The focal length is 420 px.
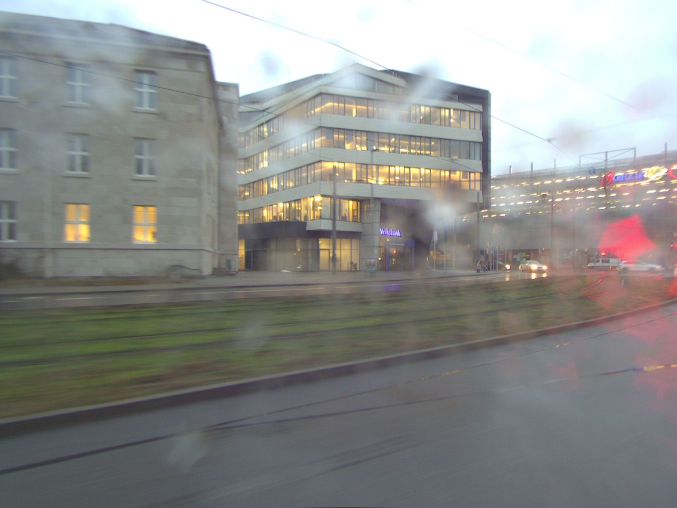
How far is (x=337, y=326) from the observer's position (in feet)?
26.3

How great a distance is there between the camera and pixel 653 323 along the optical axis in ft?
29.9

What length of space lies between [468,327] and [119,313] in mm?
7597

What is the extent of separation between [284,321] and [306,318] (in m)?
0.49

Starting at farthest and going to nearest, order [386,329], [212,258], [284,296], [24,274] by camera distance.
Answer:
[212,258]
[24,274]
[284,296]
[386,329]

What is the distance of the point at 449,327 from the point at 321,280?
1573 cm

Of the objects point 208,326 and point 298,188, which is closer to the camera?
point 208,326

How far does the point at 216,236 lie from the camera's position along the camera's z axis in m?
34.8

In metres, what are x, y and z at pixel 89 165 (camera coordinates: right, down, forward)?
(-13.00, -4.45, 22.19)

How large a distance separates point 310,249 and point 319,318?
132ft

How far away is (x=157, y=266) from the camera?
74.9ft

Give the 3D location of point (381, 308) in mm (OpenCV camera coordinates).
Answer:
(1152, 1393, 11049)

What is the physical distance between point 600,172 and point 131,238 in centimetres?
2473

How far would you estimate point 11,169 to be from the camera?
70.3 feet

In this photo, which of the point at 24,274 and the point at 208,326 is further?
the point at 24,274

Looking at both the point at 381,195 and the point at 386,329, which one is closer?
the point at 386,329

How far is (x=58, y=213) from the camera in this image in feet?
71.8

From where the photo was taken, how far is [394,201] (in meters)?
54.6

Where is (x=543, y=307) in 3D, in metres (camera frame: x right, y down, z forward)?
(5.60, 1.39, 11.21)

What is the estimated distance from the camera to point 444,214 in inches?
1575

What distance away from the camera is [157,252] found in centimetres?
2284

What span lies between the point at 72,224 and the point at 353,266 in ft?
98.2

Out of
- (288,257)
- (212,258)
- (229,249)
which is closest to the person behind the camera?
(212,258)
